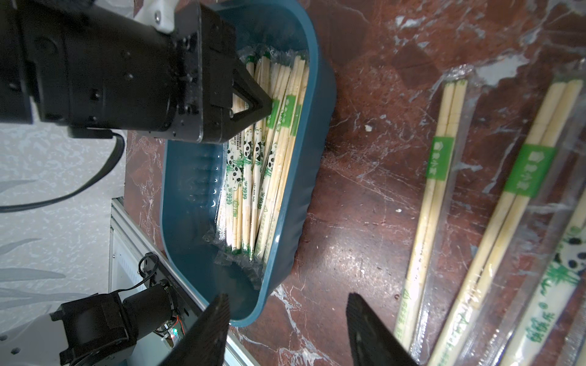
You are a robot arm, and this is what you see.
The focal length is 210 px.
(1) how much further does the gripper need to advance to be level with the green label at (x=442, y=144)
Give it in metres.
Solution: Approx. 0.070 metres.
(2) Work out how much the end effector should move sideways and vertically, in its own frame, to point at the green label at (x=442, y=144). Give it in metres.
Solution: Shift 0.101 metres right and 0.049 metres up.
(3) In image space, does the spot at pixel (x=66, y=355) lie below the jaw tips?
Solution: Yes.
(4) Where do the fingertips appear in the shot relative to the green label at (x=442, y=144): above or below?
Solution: The fingertips appear below the green label at (x=442, y=144) in the shot.
